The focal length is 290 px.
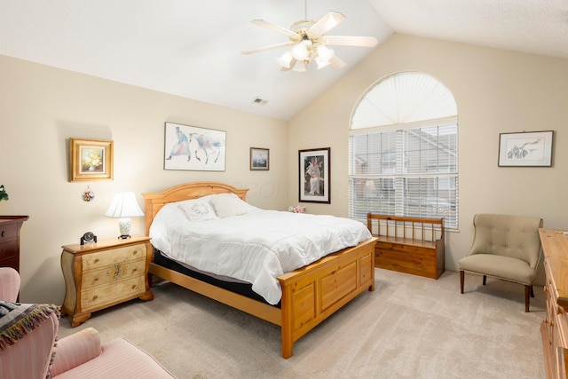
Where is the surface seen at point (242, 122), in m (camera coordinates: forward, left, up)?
(5.20, 0.74, 1.20)

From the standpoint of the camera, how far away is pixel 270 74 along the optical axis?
4.47m

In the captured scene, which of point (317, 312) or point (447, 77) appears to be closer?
point (317, 312)

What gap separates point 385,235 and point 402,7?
3.32 meters

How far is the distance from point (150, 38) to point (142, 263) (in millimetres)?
2508

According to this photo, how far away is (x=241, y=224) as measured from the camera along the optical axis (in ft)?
11.3

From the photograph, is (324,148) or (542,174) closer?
(542,174)

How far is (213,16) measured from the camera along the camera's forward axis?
3.18 metres

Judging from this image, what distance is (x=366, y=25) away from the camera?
13.9ft

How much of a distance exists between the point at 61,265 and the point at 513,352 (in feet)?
13.8

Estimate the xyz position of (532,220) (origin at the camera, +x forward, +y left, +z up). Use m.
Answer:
(3.46, -2.97, -0.37)

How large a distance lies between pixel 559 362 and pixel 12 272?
2597 millimetres

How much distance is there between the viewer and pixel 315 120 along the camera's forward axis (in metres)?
5.73

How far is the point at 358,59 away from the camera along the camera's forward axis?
16.4ft

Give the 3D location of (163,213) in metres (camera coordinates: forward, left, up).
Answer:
(3.74, 1.55, -0.31)

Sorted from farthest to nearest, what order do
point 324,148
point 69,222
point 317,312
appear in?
point 324,148 > point 69,222 > point 317,312

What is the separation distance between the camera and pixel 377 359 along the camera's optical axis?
2.26 meters

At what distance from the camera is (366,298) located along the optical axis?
3400 millimetres

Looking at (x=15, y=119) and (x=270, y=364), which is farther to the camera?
(x=15, y=119)

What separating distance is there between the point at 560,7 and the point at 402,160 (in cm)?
273

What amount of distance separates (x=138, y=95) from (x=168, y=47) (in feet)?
2.67

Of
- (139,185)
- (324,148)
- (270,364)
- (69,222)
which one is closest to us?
(270,364)

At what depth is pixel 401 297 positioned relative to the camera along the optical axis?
3.40m
